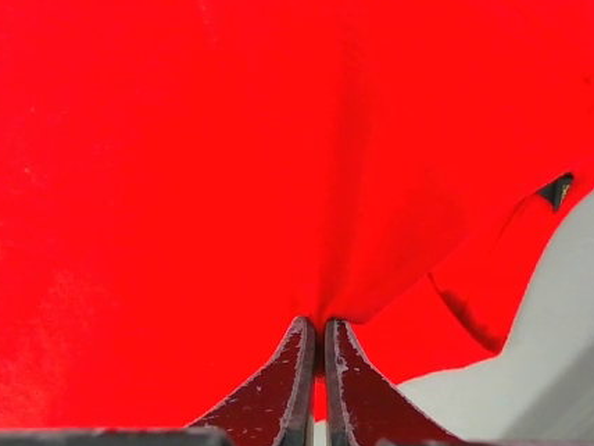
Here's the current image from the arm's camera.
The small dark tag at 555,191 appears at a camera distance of 23.8 centimetres.
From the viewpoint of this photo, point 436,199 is 20.8 centimetres away.
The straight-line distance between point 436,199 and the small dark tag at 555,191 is 7.0 centimetres.
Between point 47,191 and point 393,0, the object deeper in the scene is point 47,191.
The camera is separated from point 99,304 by 28.9 centimetres.
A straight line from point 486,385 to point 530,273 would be 6.4 centimetres long.
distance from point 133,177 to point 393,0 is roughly 14.6 centimetres
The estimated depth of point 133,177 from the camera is 27.3 centimetres.
